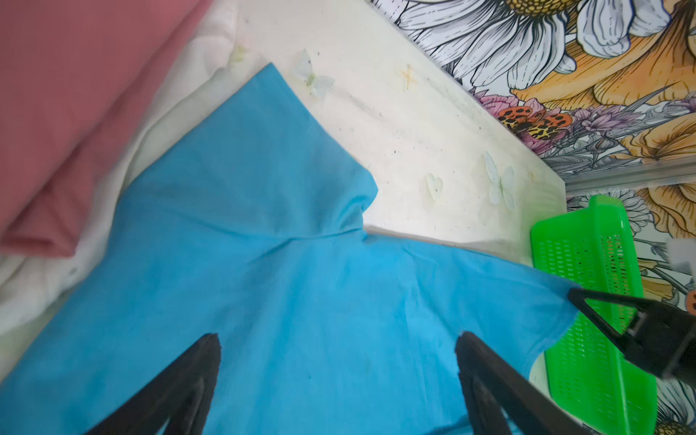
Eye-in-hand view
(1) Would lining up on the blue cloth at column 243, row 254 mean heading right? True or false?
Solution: False.
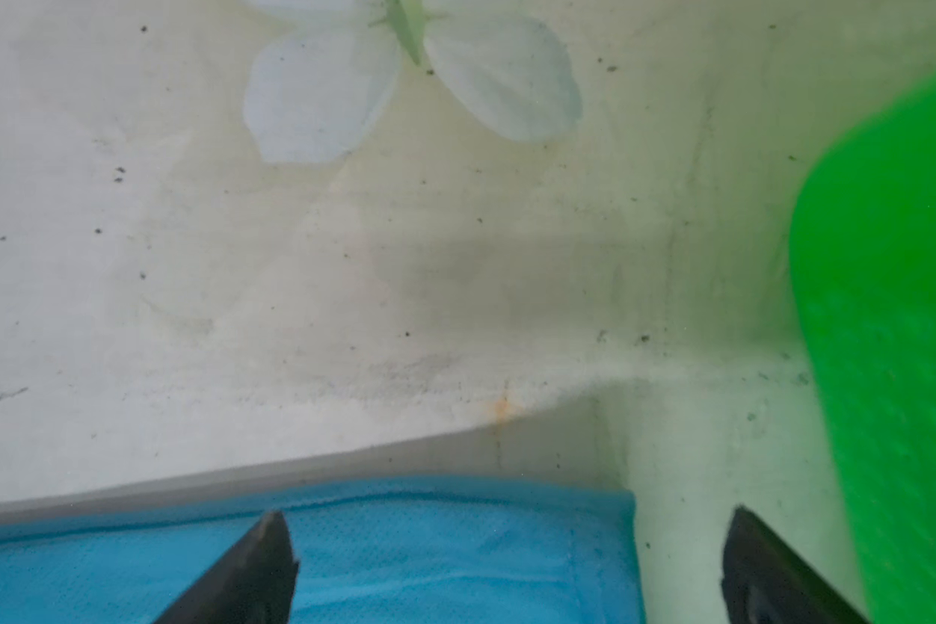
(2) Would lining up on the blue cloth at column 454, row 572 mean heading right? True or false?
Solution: False.
